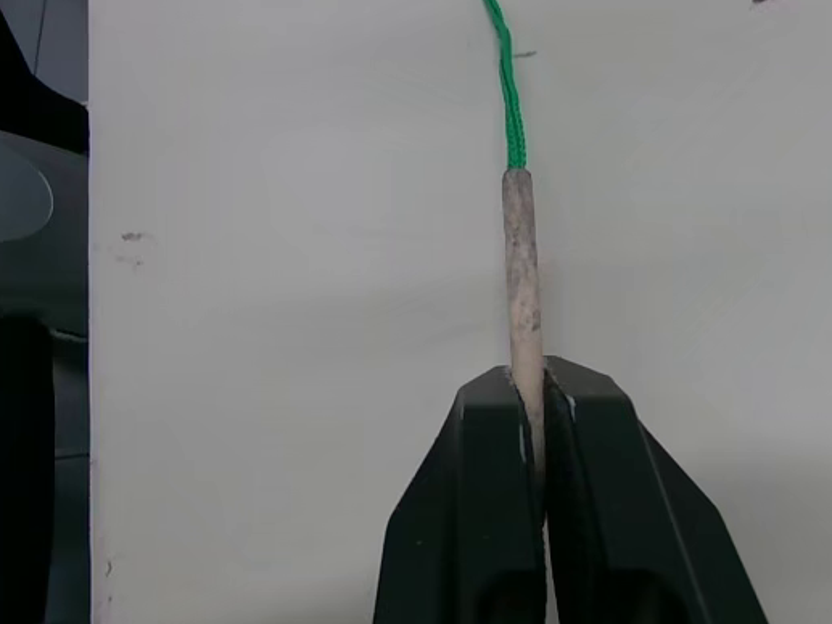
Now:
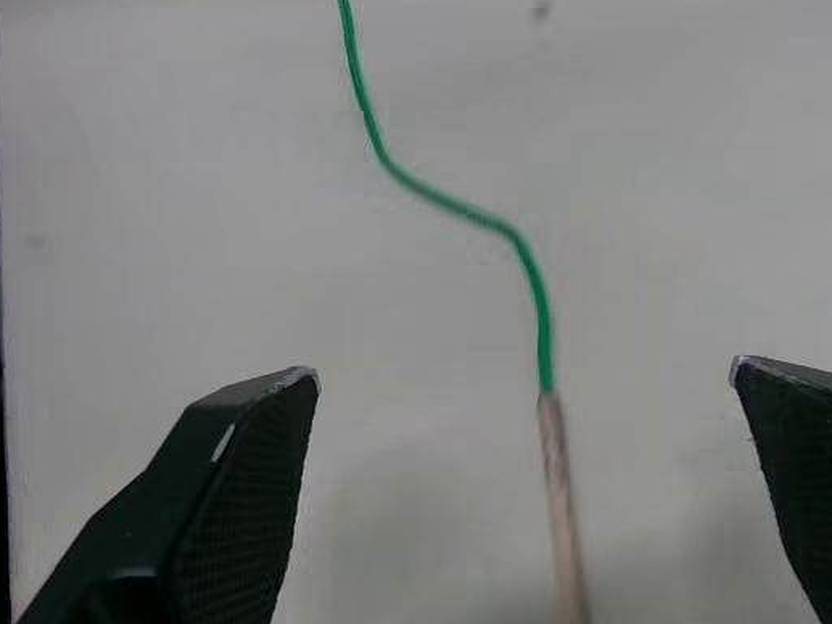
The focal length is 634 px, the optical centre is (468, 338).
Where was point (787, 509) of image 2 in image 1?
on the gripper
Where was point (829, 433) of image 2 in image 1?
on the gripper
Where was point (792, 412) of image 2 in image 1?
on the gripper
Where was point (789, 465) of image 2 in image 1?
on the gripper
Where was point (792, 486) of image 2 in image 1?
on the gripper
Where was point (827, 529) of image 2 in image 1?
on the gripper
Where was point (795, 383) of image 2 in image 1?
on the gripper
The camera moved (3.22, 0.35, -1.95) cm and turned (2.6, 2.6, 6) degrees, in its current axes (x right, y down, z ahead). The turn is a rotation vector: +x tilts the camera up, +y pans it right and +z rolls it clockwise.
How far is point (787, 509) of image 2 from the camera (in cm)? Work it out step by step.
Same point in image 1: it moves with the camera, so can't triangulate
Depth ~ 8.7 cm
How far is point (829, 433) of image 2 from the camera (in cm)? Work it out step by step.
Same point in image 1: it moves with the camera, so can't triangulate
Depth ~ 7.6 cm
